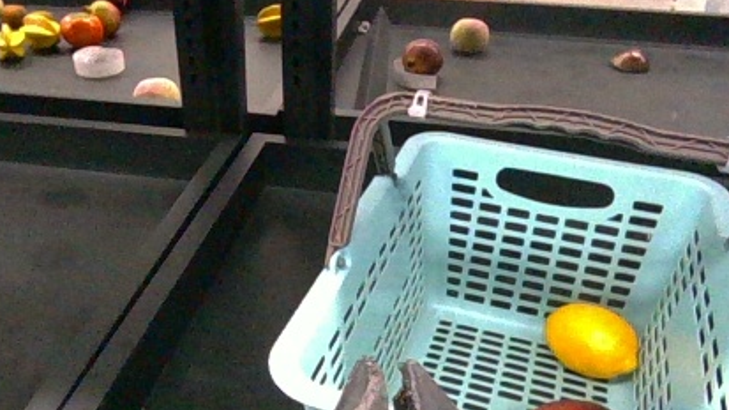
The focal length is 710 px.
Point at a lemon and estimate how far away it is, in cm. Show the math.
Pixel: (592, 341)
Opposite edges: (548, 341), (638, 341)
Size in the image = 638 − 548 = 90 px
Physical size ≈ 7.9 cm
Depth = focal length × physical size / size in the image = 710 × 7.9 / 90 = 62.3 cm
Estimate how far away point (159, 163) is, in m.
1.019
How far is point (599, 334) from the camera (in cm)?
64.3
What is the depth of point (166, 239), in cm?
77.7
